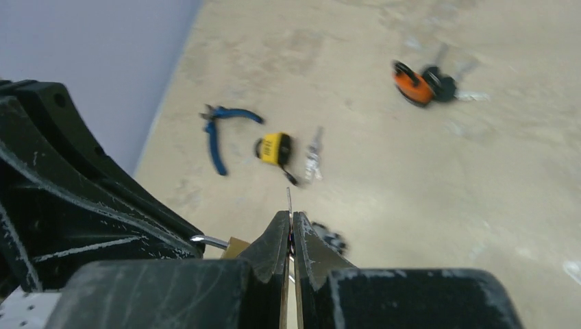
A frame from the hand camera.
At its longest, the orange padlock near (412, 86) measures roughly 0.056 m.
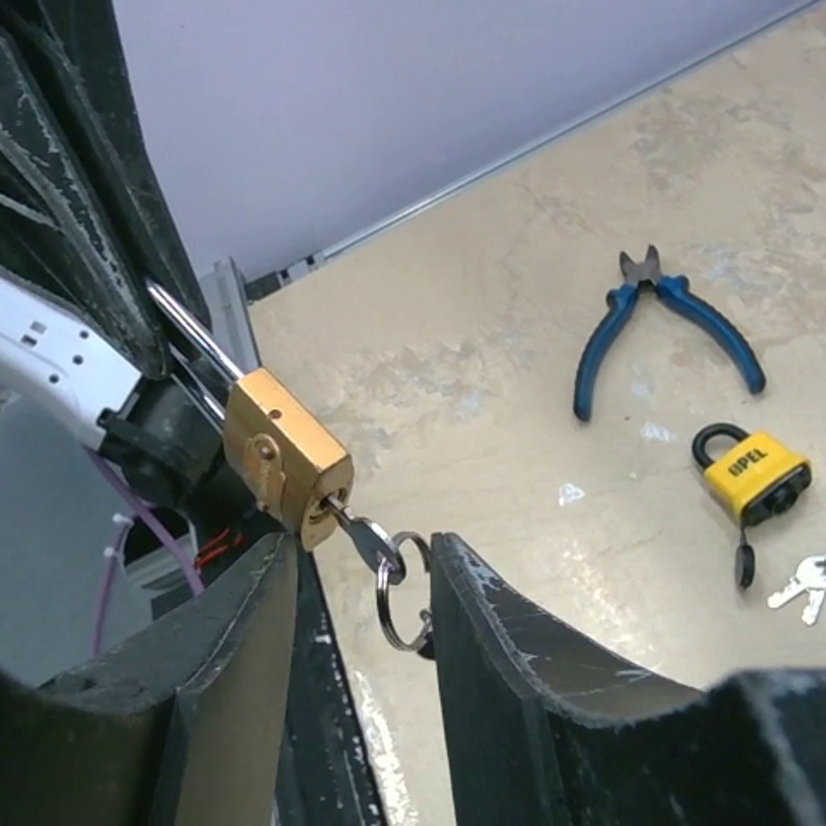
At its longest, the padlock near (759, 474) measures roughly 0.068 m.
